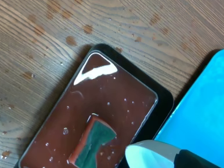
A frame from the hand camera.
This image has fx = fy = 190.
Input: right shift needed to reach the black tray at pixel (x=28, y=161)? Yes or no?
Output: No
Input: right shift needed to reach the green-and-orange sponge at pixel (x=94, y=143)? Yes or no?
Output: Yes
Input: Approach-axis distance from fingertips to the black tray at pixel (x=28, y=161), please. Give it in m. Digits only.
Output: 0.17
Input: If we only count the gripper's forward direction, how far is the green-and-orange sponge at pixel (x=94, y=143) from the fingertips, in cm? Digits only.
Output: 20
